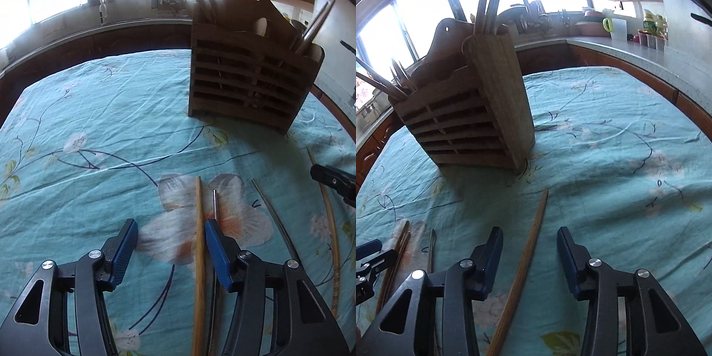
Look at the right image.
front-most of the surface at (480, 324), the holder at (470, 115):
the surface at (480, 324)
shallower of the surface at (516, 215) and the surface at (395, 196):
the surface at (516, 215)
depth reading for the surface at (459, 199):
170 mm
camera depth of the surface at (552, 204):
143 mm
camera proximity the surface at (460, 246) vs the surface at (488, 49):
the surface at (488, 49)
